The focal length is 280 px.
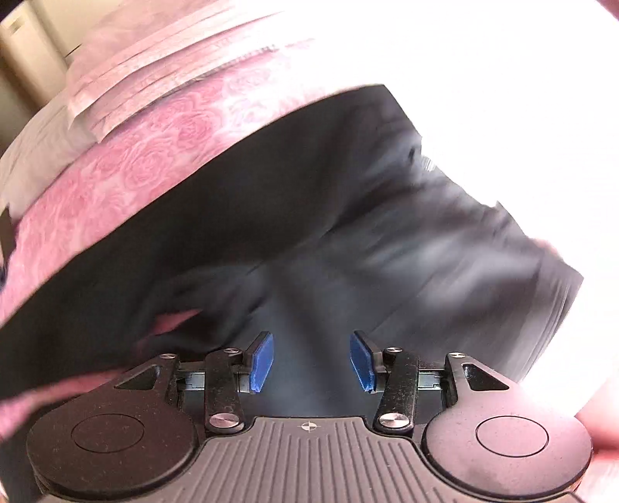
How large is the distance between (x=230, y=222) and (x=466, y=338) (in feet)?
0.924

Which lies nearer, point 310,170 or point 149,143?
point 310,170

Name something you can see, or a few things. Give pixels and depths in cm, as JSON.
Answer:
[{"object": "trousers", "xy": [309, 216], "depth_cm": 30.7}]

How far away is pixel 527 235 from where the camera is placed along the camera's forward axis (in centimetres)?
25.7

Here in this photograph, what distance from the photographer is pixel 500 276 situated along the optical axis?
0.240 m

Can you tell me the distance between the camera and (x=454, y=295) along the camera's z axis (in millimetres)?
247

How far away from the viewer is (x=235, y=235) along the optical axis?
319 mm

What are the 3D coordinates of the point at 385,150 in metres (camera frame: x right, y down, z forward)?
(0.108, -0.154, 0.326)

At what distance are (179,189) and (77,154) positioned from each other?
18.31 inches

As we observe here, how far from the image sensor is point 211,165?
383 millimetres

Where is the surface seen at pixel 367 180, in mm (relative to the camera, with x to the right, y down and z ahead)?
(78, -107, 313)

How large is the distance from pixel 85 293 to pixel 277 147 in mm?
347

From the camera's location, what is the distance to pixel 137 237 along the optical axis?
1.170ft

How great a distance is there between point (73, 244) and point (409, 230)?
538mm

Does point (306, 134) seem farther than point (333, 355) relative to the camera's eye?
Yes

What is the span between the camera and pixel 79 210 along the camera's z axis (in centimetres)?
44.1

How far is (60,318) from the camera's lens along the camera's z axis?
334 millimetres
